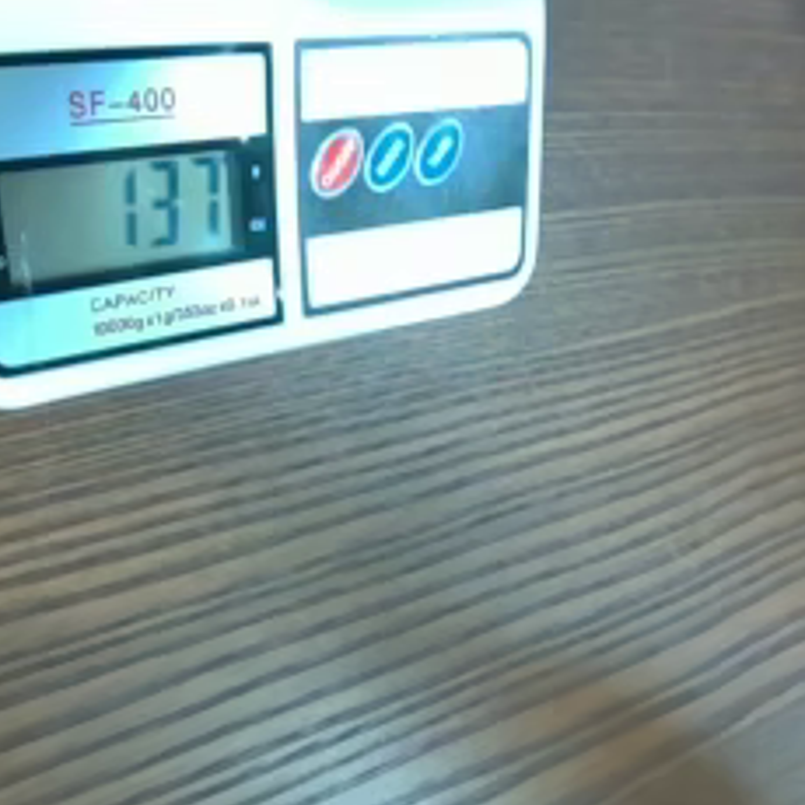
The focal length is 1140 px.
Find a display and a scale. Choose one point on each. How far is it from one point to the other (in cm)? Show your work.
Display: pixel (113, 215), depth ≈ 21.3 cm
Scale: pixel (222, 124), depth ≈ 22.0 cm
Difference in the image plane ≈ 2.8 cm
Depth difference = 22.0 - 21.3 = 0.7 cm
Straight-line distance = √(difference in the image plane² + depth difference²) = √(2.8² + 0.7²) = 2.9 cm
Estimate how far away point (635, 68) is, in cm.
30.8
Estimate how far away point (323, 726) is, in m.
0.292
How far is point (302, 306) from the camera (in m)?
0.245
